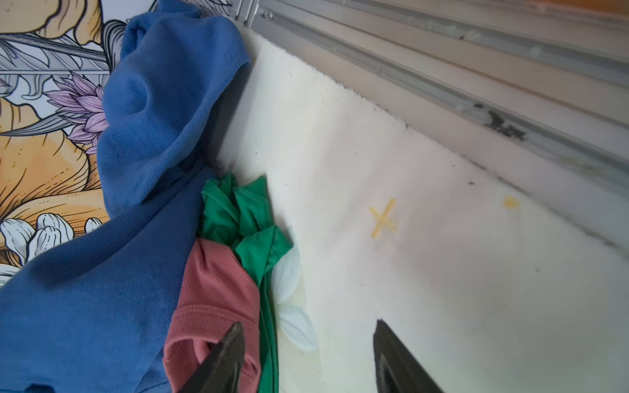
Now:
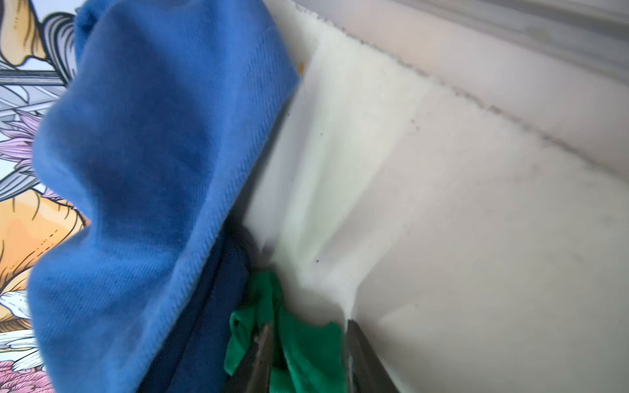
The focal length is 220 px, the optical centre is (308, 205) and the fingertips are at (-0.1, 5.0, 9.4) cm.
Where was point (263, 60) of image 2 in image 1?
[233, 48]
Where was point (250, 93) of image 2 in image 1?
[226, 60]
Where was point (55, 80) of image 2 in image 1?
[101, 58]
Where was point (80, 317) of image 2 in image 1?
[124, 160]
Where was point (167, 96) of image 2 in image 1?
[184, 63]
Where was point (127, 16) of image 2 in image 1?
[166, 23]
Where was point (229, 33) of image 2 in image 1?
[218, 38]
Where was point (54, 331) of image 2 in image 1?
[109, 164]
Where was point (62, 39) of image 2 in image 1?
[113, 34]
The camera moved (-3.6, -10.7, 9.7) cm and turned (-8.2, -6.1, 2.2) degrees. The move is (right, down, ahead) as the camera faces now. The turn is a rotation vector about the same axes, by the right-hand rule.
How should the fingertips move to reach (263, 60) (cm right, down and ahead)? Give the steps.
Same point in image 1: (233, 48)
Lens distortion: small, but non-square pixels can throw off triangulation
Depth by eye ≈ 9.5 cm
Right of the camera ≈ -2.0 cm
Down from the camera ≈ -5.9 cm
Offset = (right, down, depth) − fingertips = (-2.0, -5.9, 9.5) − (-0.1, 5.0, 9.4) = (-1.9, -10.9, 0.1) cm
Between the fingers? no
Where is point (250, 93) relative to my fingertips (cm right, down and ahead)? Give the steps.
Same point in image 1: (226, 60)
Lens distortion: small, but non-square pixels can throw off triangulation
Depth by eye ≈ 9.4 cm
Right of the camera ≈ -2.5 cm
Down from the camera ≈ -4.5 cm
Offset = (right, down, depth) − fingertips = (-2.5, -4.5, 9.4) − (-0.1, 5.0, 9.4) = (-2.4, -9.5, 0.0) cm
Between the fingers? no
